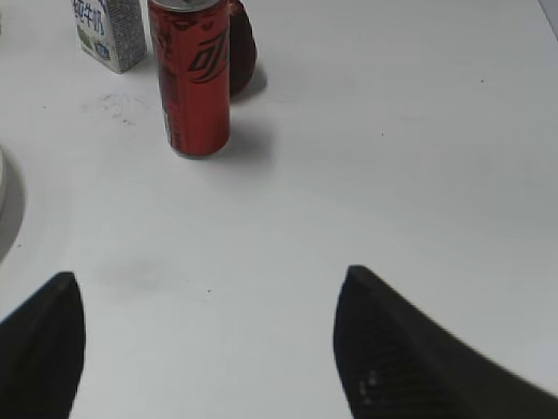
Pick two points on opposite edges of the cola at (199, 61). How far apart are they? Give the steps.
True size ≈ 5.2 cm
Edges: (157, 61), (229, 61)
Size in pixels = 229 - 157 = 72 px
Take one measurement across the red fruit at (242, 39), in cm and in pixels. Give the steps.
True size ≈ 7.2 cm
Edges: (242, 3), (243, 88)
Size in pixels = √((243 - 242)² + (88 - 3)²) = 85 px
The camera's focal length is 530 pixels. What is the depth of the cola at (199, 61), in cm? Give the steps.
Depth = focal length × true size / size in pixels = 530 × 5.2 / 72 = 38.3 cm
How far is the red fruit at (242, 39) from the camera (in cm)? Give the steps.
Depth = focal length × true size / size in pixels = 530 × 7.2 / 85 = 44.9 cm
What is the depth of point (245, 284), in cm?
36.8
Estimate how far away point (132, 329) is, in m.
0.35
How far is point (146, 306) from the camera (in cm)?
36.0
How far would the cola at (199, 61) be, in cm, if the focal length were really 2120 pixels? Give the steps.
Depth = focal length × true size / size in pixels = 2120 × 5.2 / 72 = 153.1 cm
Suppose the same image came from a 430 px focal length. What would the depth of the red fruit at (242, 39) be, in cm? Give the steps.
Depth = focal length × true size / size in pixels = 430 × 7.2 / 85 = 36.4 cm
